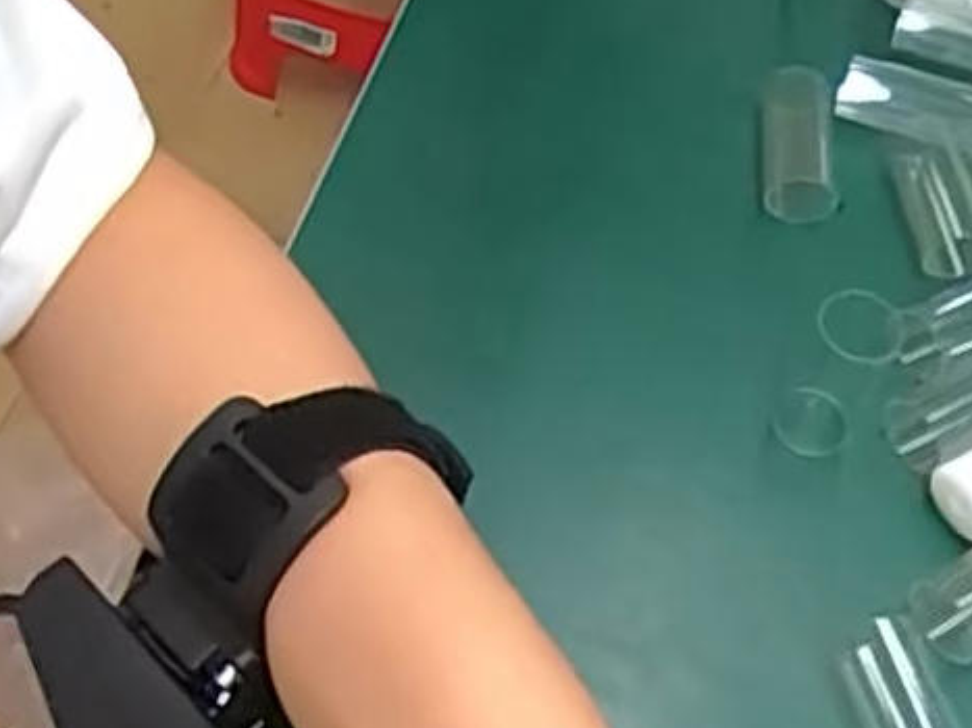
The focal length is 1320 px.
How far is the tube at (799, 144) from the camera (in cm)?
42.0
